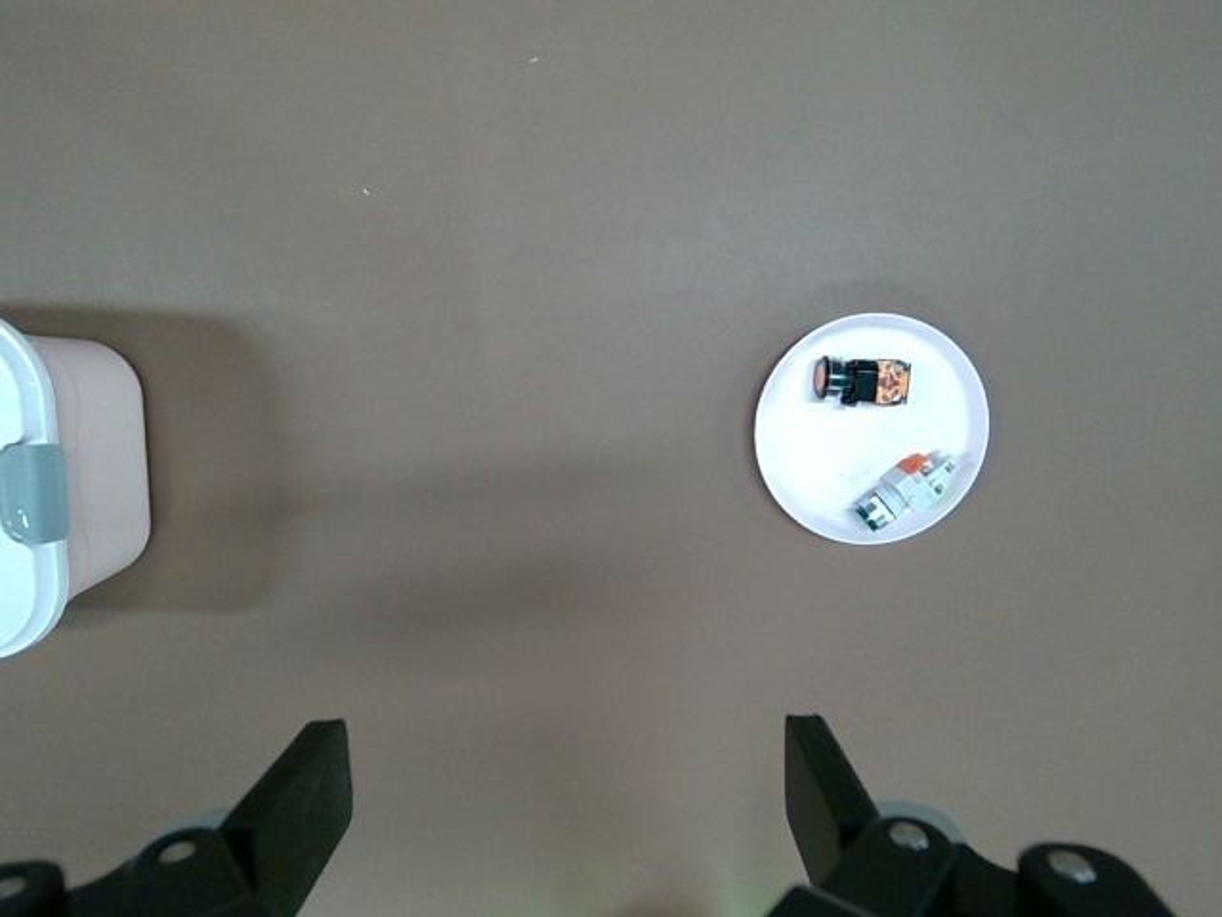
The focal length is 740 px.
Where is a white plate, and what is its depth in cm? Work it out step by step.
Position in the image: (825, 453)
Endpoints: (755, 428), (988, 428)
Size in pixels = 988 − 755 = 233 px
True size ≈ 18.6 cm
Depth = focal length × true size ÷ size in pixels = 740 × 18.6 ÷ 233 = 59.1 cm
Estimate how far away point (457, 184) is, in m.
0.584
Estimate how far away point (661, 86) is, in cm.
56.7
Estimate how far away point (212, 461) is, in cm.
62.6
